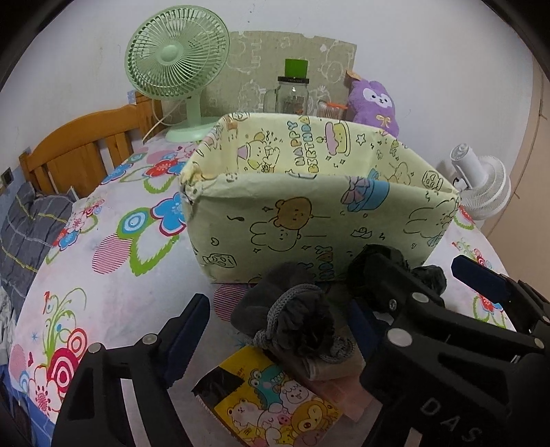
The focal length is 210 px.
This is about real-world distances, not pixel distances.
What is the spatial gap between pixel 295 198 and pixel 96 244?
0.243 meters

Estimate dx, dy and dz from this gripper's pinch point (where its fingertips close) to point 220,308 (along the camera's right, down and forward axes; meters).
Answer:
(-0.043, 0.018, 0.022)

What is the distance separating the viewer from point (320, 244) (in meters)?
0.133

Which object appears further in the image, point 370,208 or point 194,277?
point 194,277

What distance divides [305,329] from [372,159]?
8.91 inches

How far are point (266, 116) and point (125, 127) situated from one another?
0.577 m

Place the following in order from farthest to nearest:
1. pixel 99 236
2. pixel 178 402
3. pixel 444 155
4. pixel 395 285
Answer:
pixel 444 155, pixel 99 236, pixel 178 402, pixel 395 285

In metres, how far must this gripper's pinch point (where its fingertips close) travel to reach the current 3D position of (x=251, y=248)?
0.034

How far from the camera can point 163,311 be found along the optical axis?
0.477ft

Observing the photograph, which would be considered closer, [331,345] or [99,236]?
[331,345]

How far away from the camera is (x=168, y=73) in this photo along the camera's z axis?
0.261 m

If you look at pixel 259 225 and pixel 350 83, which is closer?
pixel 259 225

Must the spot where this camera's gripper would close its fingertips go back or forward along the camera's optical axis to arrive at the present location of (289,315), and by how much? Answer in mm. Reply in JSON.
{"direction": "back", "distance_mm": 30}

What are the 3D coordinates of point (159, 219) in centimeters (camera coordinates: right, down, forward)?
(-13.8, -2.4, 22.0)

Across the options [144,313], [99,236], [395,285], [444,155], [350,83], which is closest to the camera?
[395,285]

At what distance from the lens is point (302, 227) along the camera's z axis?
12.0 centimetres

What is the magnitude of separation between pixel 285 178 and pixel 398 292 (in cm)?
7.1

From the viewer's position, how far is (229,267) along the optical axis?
0.141m

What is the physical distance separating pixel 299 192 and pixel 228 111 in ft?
1.881

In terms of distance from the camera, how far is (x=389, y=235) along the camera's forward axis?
0.433 ft

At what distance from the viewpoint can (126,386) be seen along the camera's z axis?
0.313ft

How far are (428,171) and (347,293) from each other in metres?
0.131

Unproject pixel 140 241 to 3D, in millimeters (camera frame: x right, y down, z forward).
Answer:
(-148, 1, 195)

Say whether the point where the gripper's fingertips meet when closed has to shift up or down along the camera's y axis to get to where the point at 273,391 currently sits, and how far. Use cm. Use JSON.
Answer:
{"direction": "down", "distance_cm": 4.5}

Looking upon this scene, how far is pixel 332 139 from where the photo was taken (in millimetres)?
222

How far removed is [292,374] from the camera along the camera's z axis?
104 mm

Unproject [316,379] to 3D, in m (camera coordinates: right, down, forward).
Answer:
(0.022, 0.078, 0.098)
